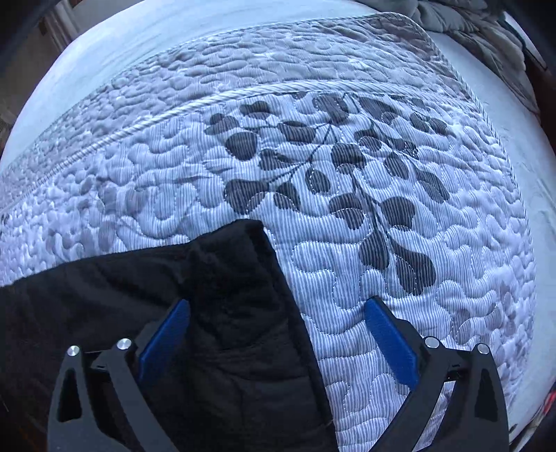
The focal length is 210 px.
Quick check: how far is the spot at pixel 266,57 from the spot at pixel 395,227 in m?
Answer: Approximately 0.225 meters.
Report the depth value at the spot at pixel 266,57. Report lengths in m.
Answer: Approximately 0.180 meters.
For this image, determine the depth of the spot at pixel 266,291. Report lengths in m.
Answer: Approximately 0.118 meters.
the spot at pixel 356,129 vs the spot at pixel 395,227, which is further away
Answer: The spot at pixel 356,129.
